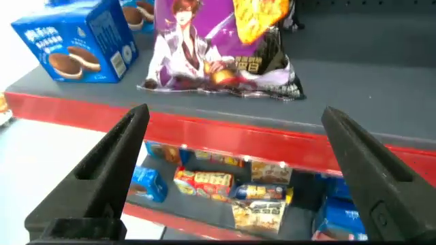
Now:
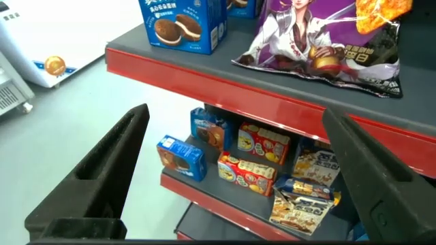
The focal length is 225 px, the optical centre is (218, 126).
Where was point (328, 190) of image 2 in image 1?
[280, 189]
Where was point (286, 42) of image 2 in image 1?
[179, 62]
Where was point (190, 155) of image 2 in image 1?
[144, 178]
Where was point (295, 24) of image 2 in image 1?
[183, 42]
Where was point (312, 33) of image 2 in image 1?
[200, 49]
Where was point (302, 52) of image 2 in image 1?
[197, 69]
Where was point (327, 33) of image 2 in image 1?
[214, 47]
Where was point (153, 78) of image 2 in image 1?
[65, 117]
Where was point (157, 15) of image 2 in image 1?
[47, 50]
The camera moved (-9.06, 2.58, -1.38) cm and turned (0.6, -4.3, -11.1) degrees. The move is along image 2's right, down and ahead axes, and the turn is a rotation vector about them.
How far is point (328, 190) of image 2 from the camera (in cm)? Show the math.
In image 1: (280, 189)
Lens distortion: small
Corrected for the turn = (280, 189) rotated by (-0.6, 4.3, 11.1) degrees = (285, 206)
Parallax in x = 285 - 328 = -43 px
Pixels from centre = 285 - 218 = 67 px
Depth = (focal length × move right - pixels from centre × move ahead) / parallax = (225 × (-9.06) - 67 × (-1.38)) / (-43) = (-2038.5 - (-92.46)) / (-43) = -1946.04 / (-43) = 45.3 cm
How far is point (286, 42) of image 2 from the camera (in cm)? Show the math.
In image 1: (179, 62)
Lens distortion: small
Corrected for the turn = (179, 62) rotated by (-0.6, 4.3, 11.1) degrees = (209, 60)
Parallax in x = 209 - 286 = -77 px
Pixels from centre = 209 - 218 = -9 px
Depth = (focal length × move right - pixels from centre × move ahead) / parallax = (225 × (-9.06) - (-9) × (-1.38)) / (-77) = (-2038.5 - 12.42) / (-77) = -2050.92 / (-77) = 26.6 cm
